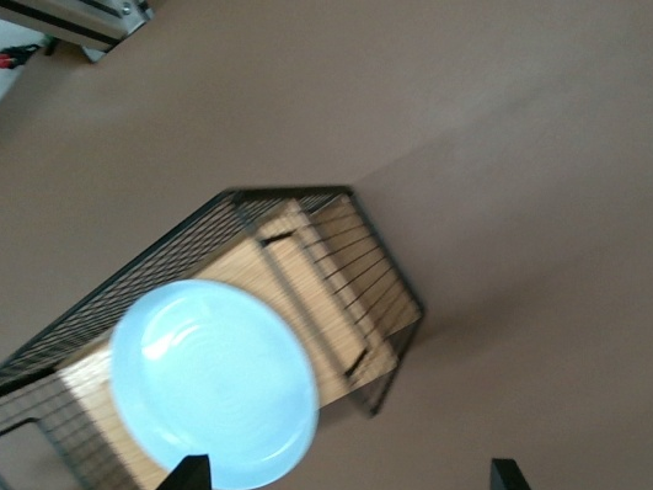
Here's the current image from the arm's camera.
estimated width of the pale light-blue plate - 17 centimetres.
